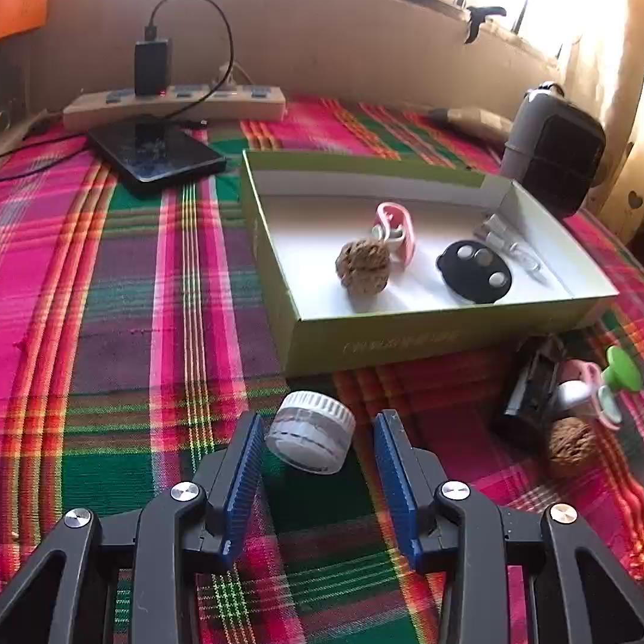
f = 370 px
Which half of the photo could you skip when looking for the power strip, right or left? Right
If the camera had to dodge the phone, which way should it dodge, left or right? Right
If I tell a helper to swap the pink clip with the phone, in which direction would they carry the pink clip across the image, left or right? Left
Would a robot be mistaken if it reported that the pink clip appears right of the power strip in the camera image? No
